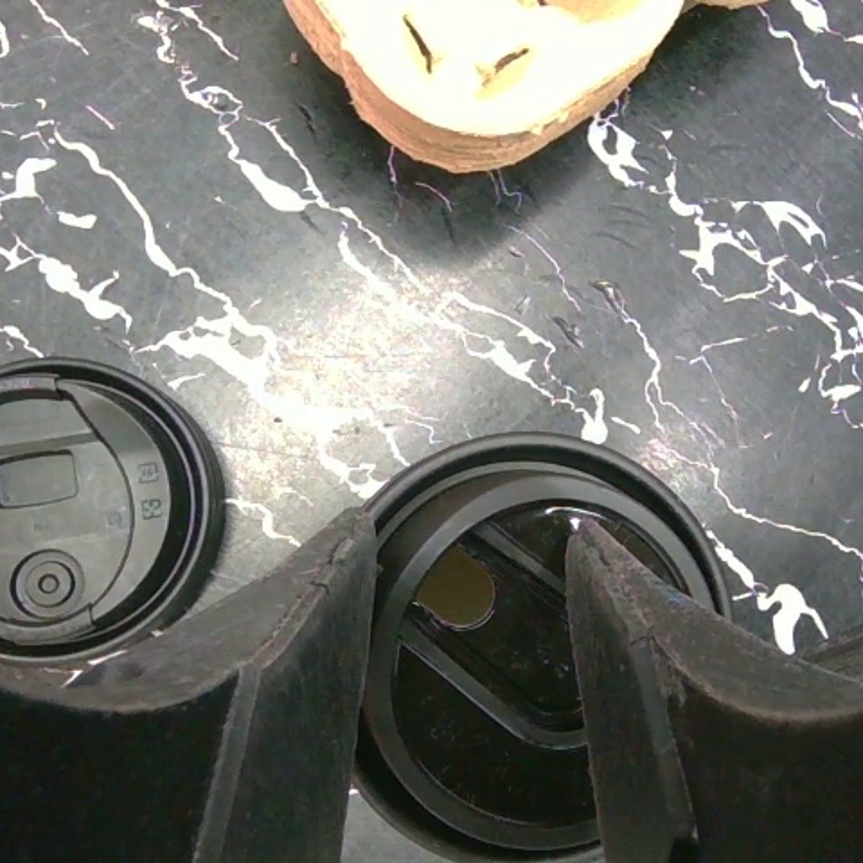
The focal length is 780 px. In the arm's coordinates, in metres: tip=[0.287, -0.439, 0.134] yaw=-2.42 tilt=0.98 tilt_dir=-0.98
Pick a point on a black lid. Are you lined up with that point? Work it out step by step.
Black lid: at (54, 498)
Where the gripper would land if lowered straight down: (468, 531)
Error right in the image: about -0.101 m
Error up in the image: about 0.006 m
Image right, in the arm's axes = (cos(yaw), sin(yaw)) = (cos(-2.42), sin(-2.42)) = (-0.751, -0.661)
Image up, in the arm's axes = (-sin(yaw), cos(yaw)) = (0.661, -0.751)
Move = error right * image right + error up * image up = -0.101 * (-0.751, -0.661) + 0.006 * (0.661, -0.751) = (0.080, 0.062) m
Goal = tip + move = (0.287, -0.439) + (0.080, 0.062) = (0.367, -0.377) m
Distance to move = sqrt(0.080^2 + 0.062^2) = 0.101 m
Lined up (within 0.02 m)? 0.101 >= 0.02, so no
